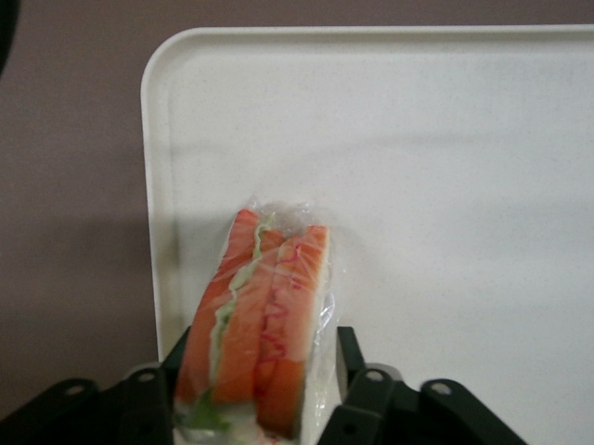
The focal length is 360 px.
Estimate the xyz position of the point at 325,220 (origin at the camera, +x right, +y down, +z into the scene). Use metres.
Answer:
(0.015, -0.004, 0.207)

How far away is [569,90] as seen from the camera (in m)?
0.200

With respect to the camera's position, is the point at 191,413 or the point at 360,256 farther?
the point at 360,256

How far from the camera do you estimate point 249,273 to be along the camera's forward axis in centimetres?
14.3

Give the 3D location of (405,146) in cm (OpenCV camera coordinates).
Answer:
(6.0, -4.5, 20.3)

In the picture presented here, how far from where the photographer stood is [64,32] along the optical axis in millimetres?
195

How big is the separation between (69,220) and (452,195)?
223 millimetres

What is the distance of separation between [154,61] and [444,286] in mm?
204

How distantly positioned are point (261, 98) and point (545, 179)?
0.169 metres

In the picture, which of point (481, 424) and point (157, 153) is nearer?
point (481, 424)

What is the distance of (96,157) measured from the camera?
0.669 feet

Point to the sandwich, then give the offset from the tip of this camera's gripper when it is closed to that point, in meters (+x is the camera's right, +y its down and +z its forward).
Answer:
(258, 324), offset (-0.001, -0.020, -0.045)

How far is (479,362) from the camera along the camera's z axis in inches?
8.68

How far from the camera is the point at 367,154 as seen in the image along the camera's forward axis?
203 mm

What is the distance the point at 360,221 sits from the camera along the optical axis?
0.208m

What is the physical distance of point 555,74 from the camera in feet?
0.652

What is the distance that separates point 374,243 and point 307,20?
12.9 cm

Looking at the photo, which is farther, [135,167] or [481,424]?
[135,167]
